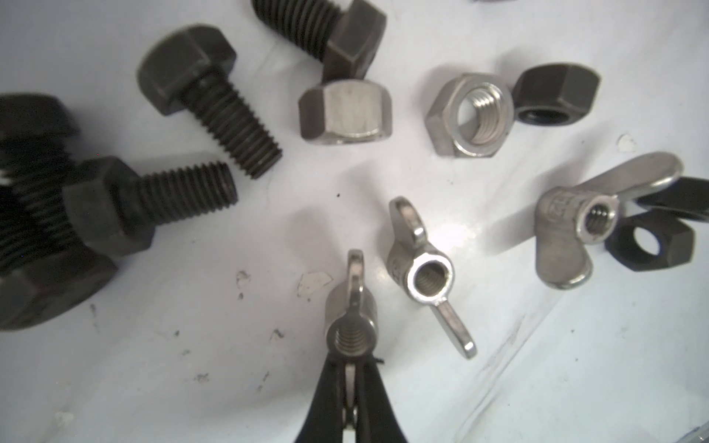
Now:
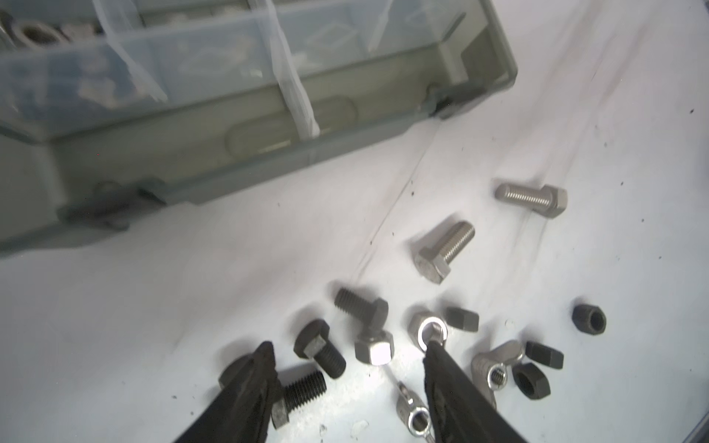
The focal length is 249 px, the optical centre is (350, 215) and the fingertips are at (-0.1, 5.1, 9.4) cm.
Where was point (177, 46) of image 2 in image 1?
out of view
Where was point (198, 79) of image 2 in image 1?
out of view
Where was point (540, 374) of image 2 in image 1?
[681, 227]
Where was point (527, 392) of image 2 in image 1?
[631, 260]
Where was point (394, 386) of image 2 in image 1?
[384, 218]
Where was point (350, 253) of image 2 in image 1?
out of view
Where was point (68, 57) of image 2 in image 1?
out of view
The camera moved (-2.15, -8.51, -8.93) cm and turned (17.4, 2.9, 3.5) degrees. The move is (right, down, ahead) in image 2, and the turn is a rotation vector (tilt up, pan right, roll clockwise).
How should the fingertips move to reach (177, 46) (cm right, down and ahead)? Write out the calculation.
In image 1: out of view, so can't triangulate
Depth by eye ≈ 12.2 cm
Right of the camera ≈ -8.5 cm
Down from the camera ≈ -7.8 cm
Offset = (right, down, depth) − fingertips = (-8.5, -7.8, 12.2) − (-0.1, 5.1, 9.4) = (-8.4, -12.9, 2.8) cm
If I closed now, would that point be between the fingertips? no
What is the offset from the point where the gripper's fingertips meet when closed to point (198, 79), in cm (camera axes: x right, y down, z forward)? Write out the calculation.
In image 1: out of view, so can't triangulate
Depth by eye ≈ 14.7 cm
Right of the camera ≈ -9.0 cm
Down from the camera ≈ -7.5 cm
Offset = (right, down, depth) − fingertips = (-9.0, -7.5, 14.7) − (-0.1, 5.1, 9.4) = (-8.9, -12.6, 5.3) cm
If I closed now, would that point be between the fingertips? no
